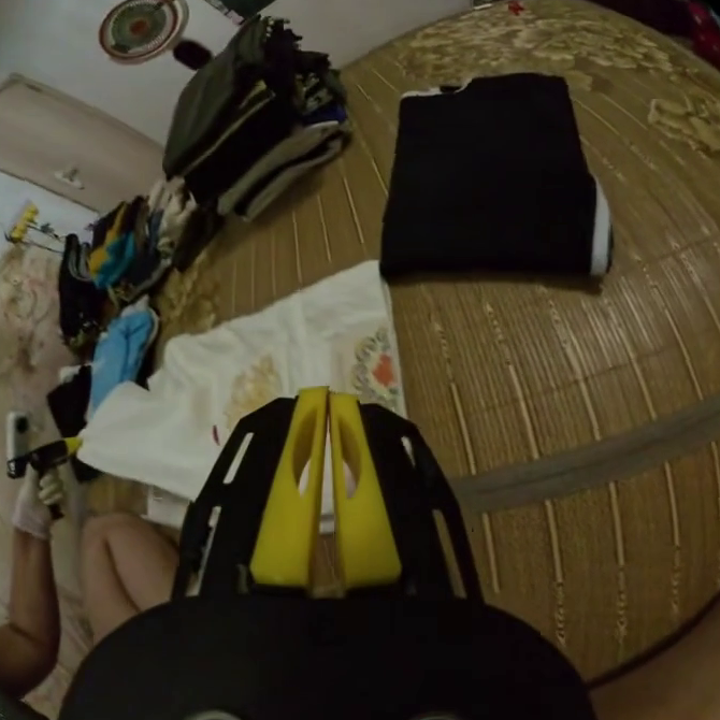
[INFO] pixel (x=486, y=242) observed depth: 0.311 metres
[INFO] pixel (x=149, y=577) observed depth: 0.335 metres
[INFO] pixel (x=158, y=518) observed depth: 0.529 metres
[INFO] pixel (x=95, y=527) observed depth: 0.386 metres
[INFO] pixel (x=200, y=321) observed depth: 0.629 metres
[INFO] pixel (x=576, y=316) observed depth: 0.264 metres
